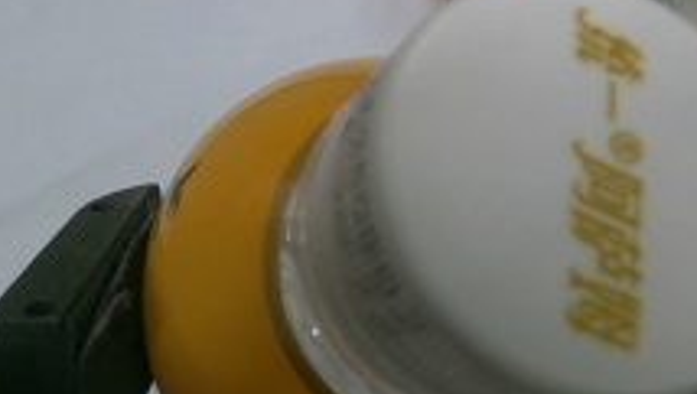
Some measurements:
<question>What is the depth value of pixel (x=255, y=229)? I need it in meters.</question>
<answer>0.074 m</answer>
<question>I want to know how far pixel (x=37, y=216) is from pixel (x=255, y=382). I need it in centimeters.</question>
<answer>23.9 cm</answer>
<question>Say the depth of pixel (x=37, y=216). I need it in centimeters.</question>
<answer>28.1 cm</answer>
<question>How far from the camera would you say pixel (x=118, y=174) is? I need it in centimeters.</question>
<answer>29.2 cm</answer>
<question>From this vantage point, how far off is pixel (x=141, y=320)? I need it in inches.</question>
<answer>3.3 in</answer>
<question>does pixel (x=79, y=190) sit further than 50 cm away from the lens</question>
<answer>No</answer>
